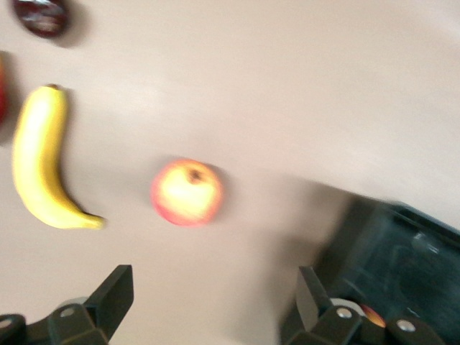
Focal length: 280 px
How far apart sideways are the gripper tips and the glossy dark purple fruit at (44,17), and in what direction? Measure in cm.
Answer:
20.4 to the left
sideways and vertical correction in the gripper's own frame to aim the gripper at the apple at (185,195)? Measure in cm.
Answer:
3.9 to the left and 2.9 up
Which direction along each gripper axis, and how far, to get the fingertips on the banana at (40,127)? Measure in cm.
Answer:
22.6 to the left, 10.5 up and 18.4 forward
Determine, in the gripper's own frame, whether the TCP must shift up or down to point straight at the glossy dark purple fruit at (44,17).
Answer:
up
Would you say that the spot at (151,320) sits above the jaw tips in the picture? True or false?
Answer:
False
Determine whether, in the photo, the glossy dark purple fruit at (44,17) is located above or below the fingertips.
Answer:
Above
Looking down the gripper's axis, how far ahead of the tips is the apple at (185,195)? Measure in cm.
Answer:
13.6
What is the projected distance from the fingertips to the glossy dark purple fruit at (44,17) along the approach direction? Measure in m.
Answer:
0.171
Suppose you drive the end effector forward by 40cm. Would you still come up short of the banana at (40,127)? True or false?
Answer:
False
